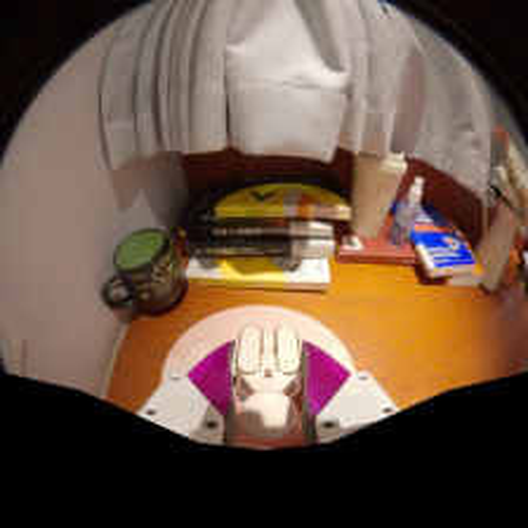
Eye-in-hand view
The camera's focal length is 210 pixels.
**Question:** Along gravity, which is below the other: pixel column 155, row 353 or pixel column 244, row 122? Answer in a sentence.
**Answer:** Of pixel column 155, row 353 and pixel column 244, row 122, pixel column 155, row 353 is lower.

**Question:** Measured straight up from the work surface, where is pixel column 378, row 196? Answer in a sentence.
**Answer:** Pixel column 378, row 196 is 11.0 cm above the work surface.

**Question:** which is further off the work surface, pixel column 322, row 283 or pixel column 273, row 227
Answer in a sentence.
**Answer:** The one that's higher is pixel column 273, row 227.

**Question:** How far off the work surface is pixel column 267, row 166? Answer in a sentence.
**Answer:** Relative to the work surface, the height of pixel column 267, row 166 is 10.6 cm.

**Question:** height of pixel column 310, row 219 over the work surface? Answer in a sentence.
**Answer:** Measured up from the work surface, pixel column 310, row 219 is at 7.6 cm.

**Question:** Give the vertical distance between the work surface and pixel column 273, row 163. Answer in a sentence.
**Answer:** Measured up from the work surface, pixel column 273, row 163 is at 11.1 cm.

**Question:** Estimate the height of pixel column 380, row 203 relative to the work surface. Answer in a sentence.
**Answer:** Pixel column 380, row 203 is 10.0 cm above the work surface.

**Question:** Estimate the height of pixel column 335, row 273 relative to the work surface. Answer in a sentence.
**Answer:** Relative to the work surface, the height of pixel column 335, row 273 is 0.0 cm.

